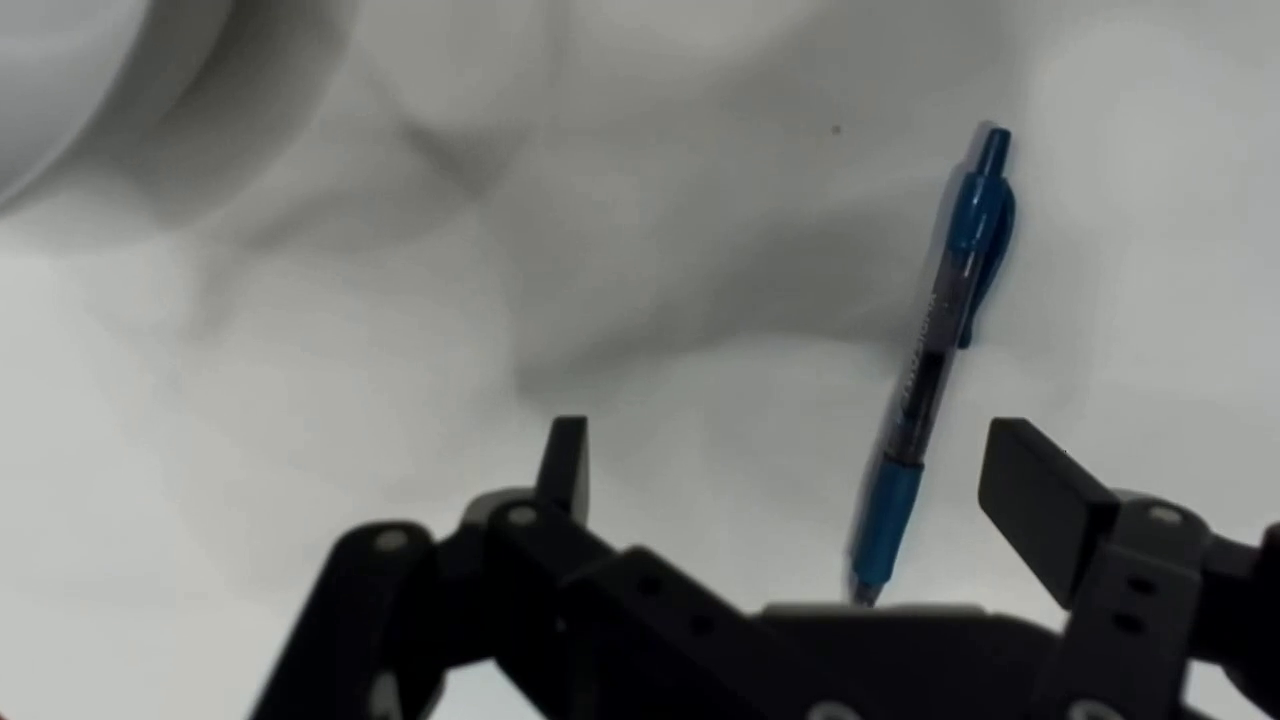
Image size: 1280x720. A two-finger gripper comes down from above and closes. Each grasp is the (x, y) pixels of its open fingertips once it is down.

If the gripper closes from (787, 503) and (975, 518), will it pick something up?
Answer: Yes

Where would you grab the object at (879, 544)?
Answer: [[829, 457], [961, 484]]

